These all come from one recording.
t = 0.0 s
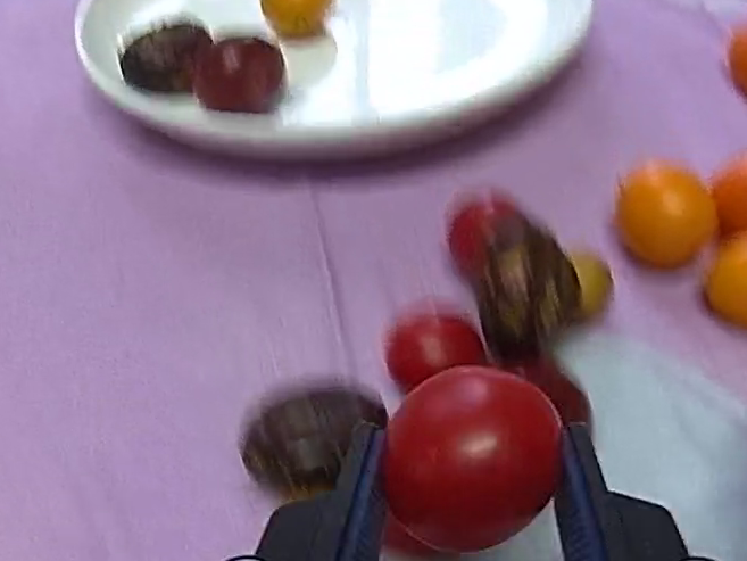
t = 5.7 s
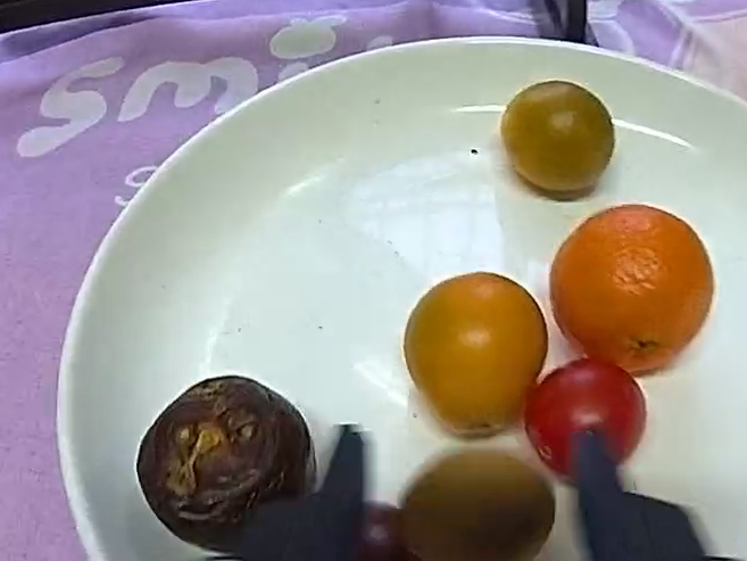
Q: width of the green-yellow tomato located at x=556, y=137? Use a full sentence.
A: To fit around the green-yellow tomato located at x=556, y=137, the fingers should spread 39 mm.
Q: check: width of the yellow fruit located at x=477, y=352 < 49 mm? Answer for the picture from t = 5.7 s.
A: Yes
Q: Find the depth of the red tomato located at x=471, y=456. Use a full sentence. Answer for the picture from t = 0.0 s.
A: The red tomato located at x=471, y=456 appears at a camera distance of 104 mm.
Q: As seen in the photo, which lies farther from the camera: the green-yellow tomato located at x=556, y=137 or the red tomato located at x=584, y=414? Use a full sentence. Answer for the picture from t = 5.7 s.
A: Between the green-yellow tomato located at x=556, y=137 and the red tomato located at x=584, y=414, the greater distance from the camera belongs to the green-yellow tomato.
